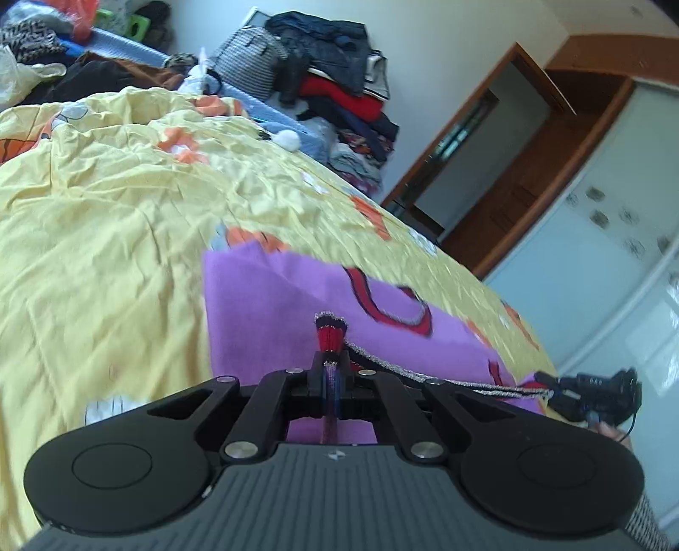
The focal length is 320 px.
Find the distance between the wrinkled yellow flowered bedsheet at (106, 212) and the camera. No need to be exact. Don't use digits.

twenty-one centimetres

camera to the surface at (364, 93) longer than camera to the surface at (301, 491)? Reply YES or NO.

YES

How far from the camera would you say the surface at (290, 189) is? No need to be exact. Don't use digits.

forty-seven centimetres

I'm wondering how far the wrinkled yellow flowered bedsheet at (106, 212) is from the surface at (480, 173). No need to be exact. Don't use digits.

four hundred thirty centimetres

